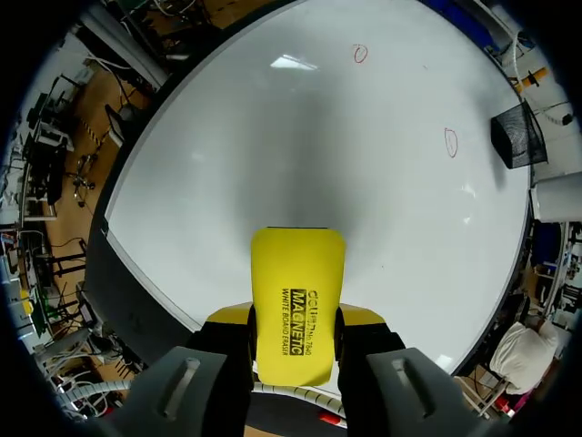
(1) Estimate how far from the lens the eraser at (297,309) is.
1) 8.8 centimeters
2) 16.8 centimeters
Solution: 1)
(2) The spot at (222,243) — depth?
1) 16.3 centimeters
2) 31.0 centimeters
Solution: 1)
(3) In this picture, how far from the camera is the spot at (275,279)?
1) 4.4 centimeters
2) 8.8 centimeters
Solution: 2)
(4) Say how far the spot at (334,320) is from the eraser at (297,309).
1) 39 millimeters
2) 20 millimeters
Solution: 2)
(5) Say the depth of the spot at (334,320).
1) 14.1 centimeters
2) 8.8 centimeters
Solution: 2)
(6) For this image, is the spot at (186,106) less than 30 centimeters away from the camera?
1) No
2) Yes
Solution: 2)
